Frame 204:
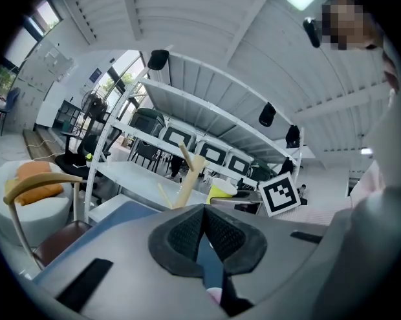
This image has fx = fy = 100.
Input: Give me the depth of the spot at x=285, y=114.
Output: 149.8 cm
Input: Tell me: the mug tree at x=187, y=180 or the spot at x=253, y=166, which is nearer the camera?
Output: the mug tree at x=187, y=180
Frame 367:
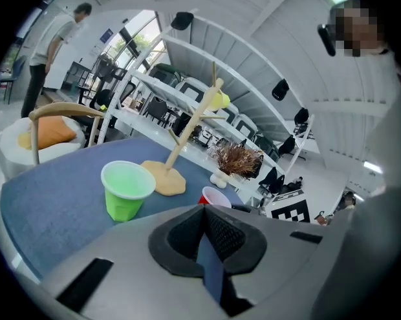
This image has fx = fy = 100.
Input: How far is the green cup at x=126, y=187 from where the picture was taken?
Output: 13.0 cm
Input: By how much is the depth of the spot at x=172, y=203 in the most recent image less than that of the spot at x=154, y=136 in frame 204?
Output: 58.8 cm
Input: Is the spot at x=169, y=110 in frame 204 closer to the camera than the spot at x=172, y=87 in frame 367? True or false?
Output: false
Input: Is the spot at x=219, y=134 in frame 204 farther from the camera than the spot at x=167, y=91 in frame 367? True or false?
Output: true
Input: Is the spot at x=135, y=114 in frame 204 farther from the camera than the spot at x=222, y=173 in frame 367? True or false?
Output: true
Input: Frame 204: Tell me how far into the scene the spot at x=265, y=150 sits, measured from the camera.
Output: 101.0 cm
